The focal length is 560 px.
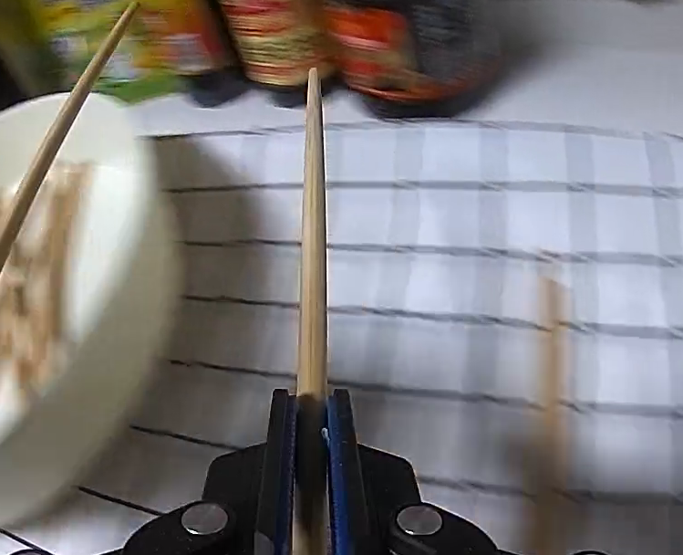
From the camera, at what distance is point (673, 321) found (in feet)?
0.748

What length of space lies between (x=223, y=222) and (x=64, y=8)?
268 millimetres

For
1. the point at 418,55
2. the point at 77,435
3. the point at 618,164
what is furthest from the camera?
the point at 418,55

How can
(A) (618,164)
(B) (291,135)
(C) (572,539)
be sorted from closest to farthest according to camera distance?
(C) (572,539)
(A) (618,164)
(B) (291,135)

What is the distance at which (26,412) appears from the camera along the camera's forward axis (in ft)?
0.587

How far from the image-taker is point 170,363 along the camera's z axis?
0.906ft

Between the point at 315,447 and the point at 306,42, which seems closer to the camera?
the point at 315,447

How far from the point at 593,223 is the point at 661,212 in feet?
0.128

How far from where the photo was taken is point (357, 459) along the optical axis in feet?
0.310

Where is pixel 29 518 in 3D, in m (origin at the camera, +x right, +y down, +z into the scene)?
(-0.158, 0.124, 0.236)

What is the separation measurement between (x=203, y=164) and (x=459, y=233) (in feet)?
0.544

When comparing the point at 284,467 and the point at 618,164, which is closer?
the point at 284,467

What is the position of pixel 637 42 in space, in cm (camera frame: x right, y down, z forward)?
(22.0, -17.1, 34.5)

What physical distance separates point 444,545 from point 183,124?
1.294 feet

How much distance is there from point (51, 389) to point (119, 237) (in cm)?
13.8

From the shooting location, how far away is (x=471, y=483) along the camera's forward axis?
0.690 feet

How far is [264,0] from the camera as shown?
314 mm

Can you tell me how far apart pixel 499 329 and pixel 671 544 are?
0.124 metres

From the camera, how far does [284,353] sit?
26.6 cm

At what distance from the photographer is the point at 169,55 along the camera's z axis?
372mm

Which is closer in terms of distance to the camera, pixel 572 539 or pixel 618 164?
pixel 572 539

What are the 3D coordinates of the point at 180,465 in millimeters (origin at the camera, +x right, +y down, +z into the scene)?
(-74, 87, 241)

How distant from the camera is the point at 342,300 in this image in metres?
0.276
